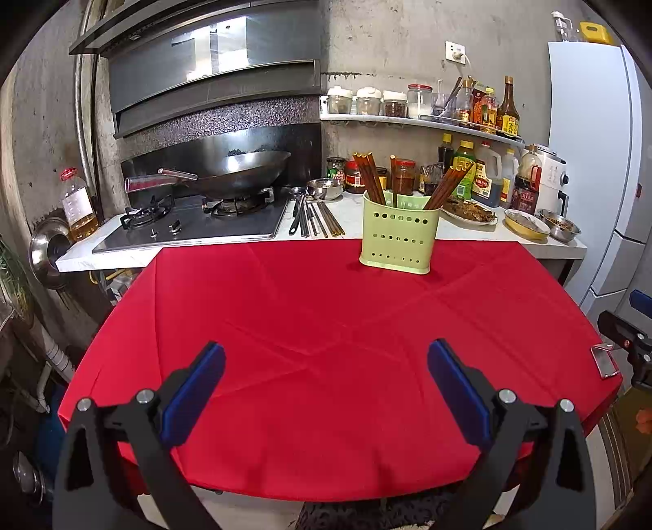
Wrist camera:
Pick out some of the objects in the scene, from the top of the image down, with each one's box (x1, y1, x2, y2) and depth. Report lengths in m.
1. glass spice jar: [383, 91, 408, 118], 0.664 m
2. plastic oil bottle: [471, 140, 502, 208], 0.799 m
3. green labeled bottle: [452, 140, 477, 200], 0.780 m
4. black wok: [125, 151, 291, 200], 0.582 m
5. brown wooden chopsticks: [352, 152, 386, 205], 0.337 m
6. glass spice jar: [326, 157, 346, 190], 0.835 m
7. glass spice jar: [392, 158, 416, 195], 0.825 m
8. brown wooden chopsticks: [423, 160, 473, 210], 0.308 m
9. glass spice jar: [344, 160, 366, 194], 0.859 m
10. stainless steel bowl: [306, 179, 343, 201], 0.785 m
11. black gas stove: [92, 188, 289, 253], 0.724 m
12. green plastic utensil holder: [359, 191, 440, 274], 0.439 m

